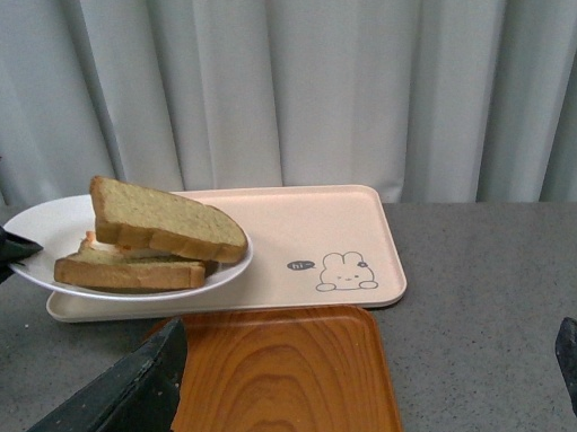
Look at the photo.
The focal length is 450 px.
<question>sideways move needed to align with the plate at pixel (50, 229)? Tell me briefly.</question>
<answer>Close to 27.7 centimetres to the left.</answer>
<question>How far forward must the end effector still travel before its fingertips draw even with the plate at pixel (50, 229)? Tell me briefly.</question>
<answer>About 29.9 centimetres.</answer>
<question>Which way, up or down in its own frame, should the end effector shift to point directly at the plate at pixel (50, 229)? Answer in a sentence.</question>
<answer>You'd move down.</answer>
